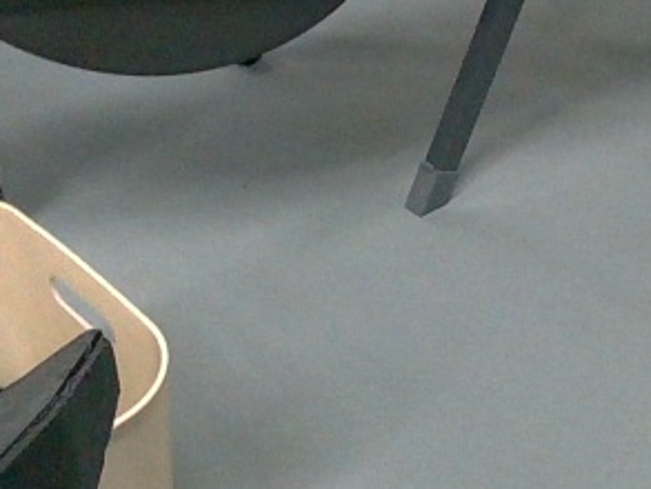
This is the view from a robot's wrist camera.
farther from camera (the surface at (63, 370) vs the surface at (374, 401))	The surface at (374, 401)
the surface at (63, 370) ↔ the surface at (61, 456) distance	0.3 in
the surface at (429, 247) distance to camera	41.2 in
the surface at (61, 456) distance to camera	3.5 in
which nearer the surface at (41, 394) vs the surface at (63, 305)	The surface at (41, 394)
